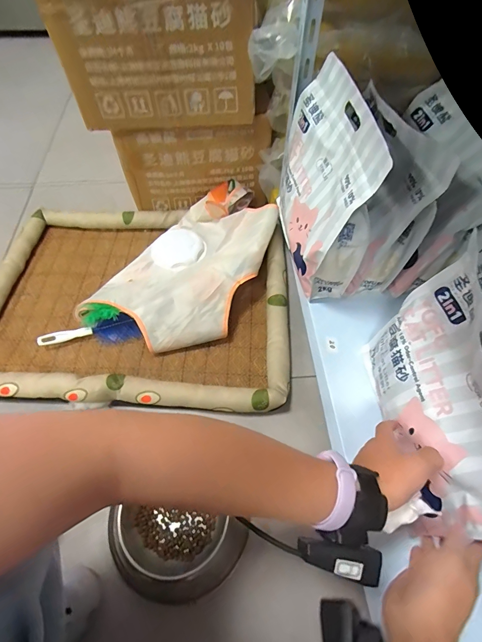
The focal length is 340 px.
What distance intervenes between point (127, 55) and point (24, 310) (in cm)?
49.9

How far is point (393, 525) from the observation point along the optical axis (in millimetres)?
333

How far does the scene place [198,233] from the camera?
0.71m

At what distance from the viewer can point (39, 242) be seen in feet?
2.54

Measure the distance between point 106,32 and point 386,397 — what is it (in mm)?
663

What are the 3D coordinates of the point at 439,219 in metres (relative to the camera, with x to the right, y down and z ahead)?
(0.308, -0.157, 0.520)

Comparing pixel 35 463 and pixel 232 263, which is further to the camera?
pixel 232 263

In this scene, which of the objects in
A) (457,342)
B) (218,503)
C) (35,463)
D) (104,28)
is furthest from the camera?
(104,28)

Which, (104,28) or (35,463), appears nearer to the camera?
(35,463)

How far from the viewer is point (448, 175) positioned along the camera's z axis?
1.322 feet

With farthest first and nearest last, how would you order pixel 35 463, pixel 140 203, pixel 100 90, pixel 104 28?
pixel 140 203
pixel 100 90
pixel 104 28
pixel 35 463

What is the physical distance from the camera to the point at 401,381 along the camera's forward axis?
0.43 meters

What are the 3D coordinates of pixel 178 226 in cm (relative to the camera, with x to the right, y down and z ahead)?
(-14.0, -21.2, 74.8)

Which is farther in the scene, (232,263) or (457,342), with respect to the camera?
(232,263)

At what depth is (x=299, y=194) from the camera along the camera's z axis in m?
0.56

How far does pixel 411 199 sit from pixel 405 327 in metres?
0.18

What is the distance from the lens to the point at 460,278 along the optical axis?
376mm

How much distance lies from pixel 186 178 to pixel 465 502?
727 millimetres

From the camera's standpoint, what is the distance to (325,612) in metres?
0.27

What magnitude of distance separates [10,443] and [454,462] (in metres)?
0.39

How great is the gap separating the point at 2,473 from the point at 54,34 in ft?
2.09

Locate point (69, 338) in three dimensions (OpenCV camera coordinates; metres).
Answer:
(-0.325, 0.034, 0.635)

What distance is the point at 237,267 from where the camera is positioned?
64.2 cm
